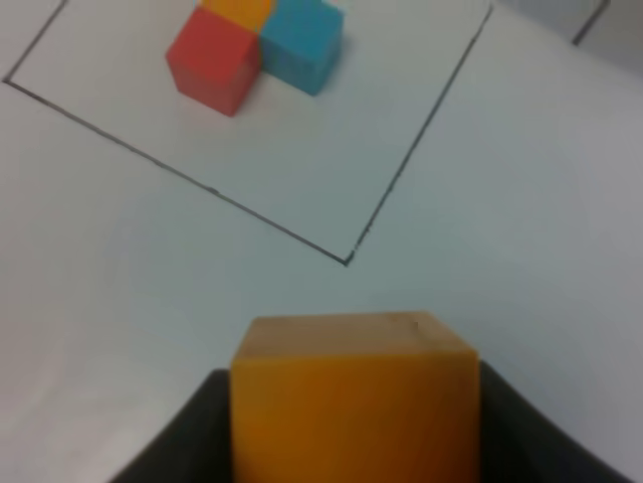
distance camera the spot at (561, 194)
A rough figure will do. about 40 cm
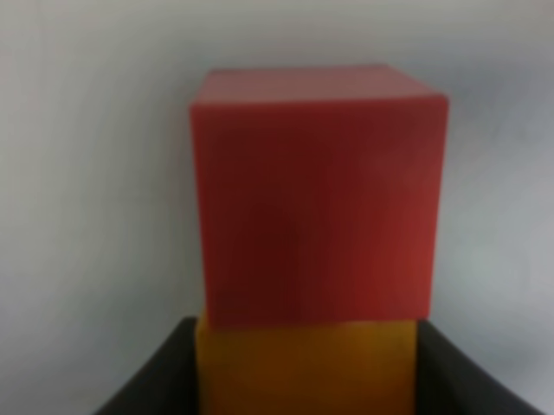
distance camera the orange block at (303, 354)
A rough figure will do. about 10 cm
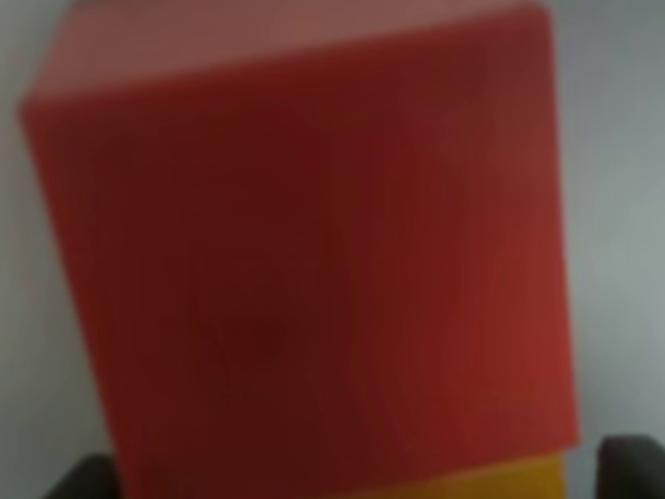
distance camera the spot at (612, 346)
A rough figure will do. about 14 cm
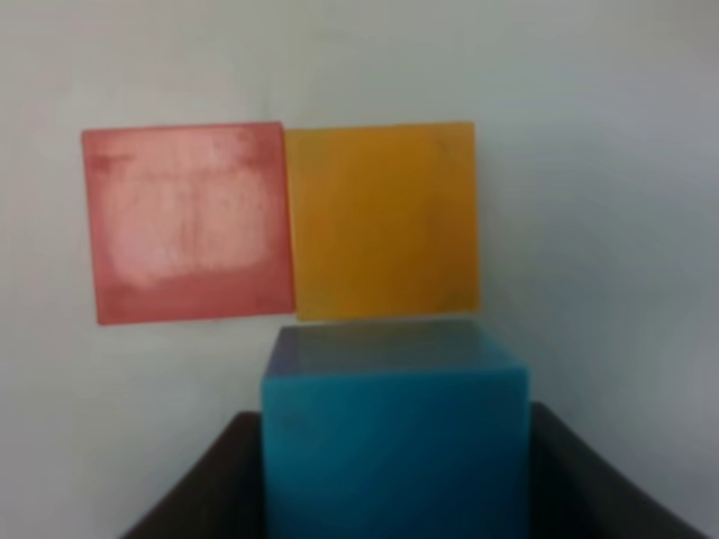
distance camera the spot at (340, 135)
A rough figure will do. about 14 cm
